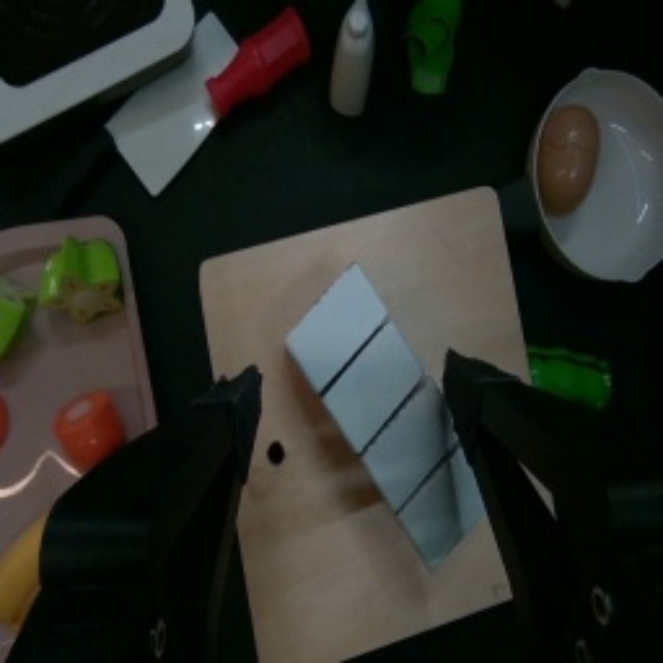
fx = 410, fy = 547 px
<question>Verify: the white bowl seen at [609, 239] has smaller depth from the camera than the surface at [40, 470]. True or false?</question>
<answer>false</answer>
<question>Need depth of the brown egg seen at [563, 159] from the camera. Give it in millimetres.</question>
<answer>Depth: 300mm.</answer>
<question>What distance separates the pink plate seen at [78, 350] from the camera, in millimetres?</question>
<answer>292mm, roughly.</answer>
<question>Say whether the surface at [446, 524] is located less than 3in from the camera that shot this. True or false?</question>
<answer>false</answer>
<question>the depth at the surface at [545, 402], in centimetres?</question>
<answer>10.1cm from the camera.</answer>
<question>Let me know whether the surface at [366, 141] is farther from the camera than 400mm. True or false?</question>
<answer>false</answer>
